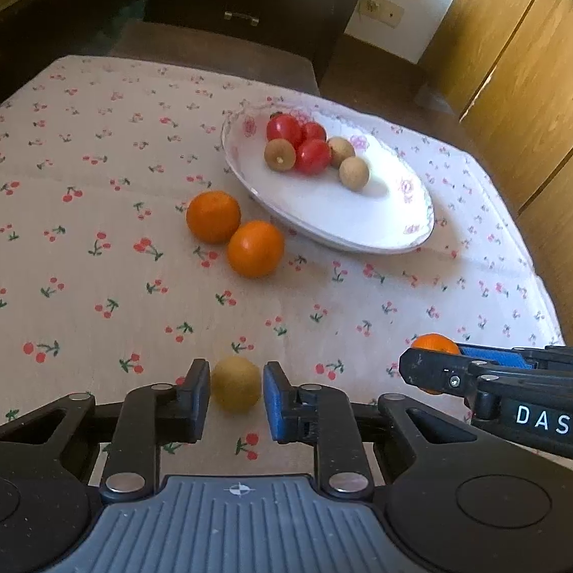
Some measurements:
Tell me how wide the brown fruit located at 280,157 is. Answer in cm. Approx. 2.5 centimeters.
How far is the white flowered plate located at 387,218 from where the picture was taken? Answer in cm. Approx. 29.5 centimeters.
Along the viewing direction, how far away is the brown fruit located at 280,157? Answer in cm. Approx. 28.0 centimeters.
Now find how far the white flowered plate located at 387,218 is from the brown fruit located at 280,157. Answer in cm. Approx. 10.2 centimeters.
